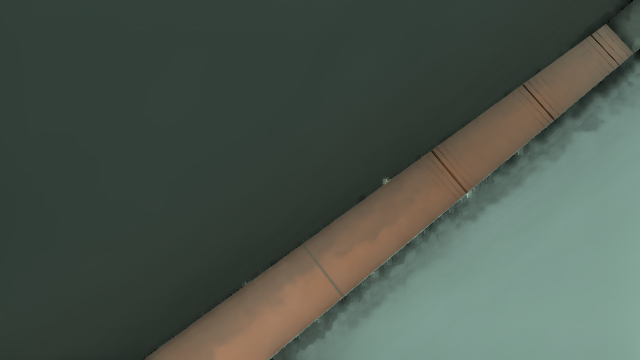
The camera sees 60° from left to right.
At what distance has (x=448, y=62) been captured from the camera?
1.491 feet

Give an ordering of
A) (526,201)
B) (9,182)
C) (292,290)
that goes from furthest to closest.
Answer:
(292,290) → (526,201) → (9,182)

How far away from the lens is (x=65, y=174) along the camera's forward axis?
174 millimetres

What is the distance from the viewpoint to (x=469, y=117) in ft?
3.758

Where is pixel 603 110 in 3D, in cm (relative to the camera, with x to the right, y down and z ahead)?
(31.4, -7.7, 61.7)

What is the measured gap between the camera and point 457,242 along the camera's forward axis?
0.472 m

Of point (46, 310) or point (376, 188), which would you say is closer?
point (46, 310)

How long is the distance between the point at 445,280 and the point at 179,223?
160 millimetres

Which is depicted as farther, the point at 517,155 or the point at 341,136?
the point at 517,155

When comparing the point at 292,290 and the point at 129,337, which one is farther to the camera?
the point at 292,290

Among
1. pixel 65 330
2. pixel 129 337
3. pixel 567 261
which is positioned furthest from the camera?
pixel 129 337

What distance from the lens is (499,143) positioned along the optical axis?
4.187 ft

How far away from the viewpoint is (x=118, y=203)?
225 mm

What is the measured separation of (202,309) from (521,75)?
0.774m

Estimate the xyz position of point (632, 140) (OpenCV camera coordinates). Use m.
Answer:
(0.172, -0.022, 0.306)

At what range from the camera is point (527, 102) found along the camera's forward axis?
54.02 inches

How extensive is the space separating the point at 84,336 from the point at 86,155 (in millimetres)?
278

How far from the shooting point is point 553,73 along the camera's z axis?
1.458 m

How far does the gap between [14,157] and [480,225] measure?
1.263 feet

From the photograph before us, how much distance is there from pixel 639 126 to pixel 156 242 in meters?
0.292

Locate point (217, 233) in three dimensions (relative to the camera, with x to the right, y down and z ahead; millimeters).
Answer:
(-76, 39, 411)

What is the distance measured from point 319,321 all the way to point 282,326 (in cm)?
8.9

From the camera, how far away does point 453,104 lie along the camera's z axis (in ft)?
2.431
